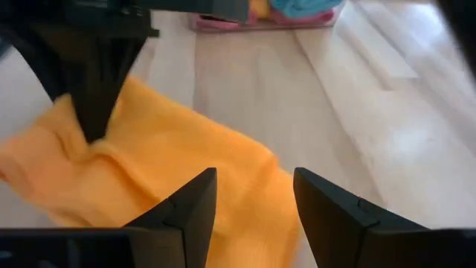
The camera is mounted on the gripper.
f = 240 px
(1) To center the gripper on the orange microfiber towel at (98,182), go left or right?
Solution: left
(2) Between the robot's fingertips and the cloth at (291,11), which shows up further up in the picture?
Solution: the cloth at (291,11)
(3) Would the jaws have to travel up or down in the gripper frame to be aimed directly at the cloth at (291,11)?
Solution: up
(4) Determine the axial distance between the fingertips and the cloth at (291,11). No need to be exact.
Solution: about 26 cm
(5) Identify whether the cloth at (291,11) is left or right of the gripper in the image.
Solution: right
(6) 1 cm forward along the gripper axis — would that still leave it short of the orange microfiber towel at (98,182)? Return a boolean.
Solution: true
